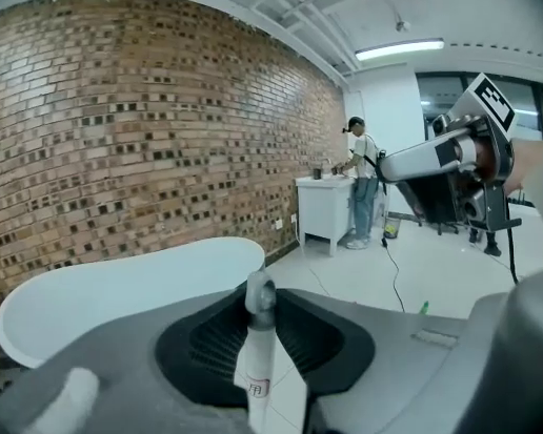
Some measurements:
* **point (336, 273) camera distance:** 1.4 m
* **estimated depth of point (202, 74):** 0.8 m
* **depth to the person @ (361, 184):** 1.6 m
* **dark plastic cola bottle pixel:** no dark plastic cola bottle in view
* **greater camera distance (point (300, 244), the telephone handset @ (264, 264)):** no telephone handset in this image
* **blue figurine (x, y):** not in frame
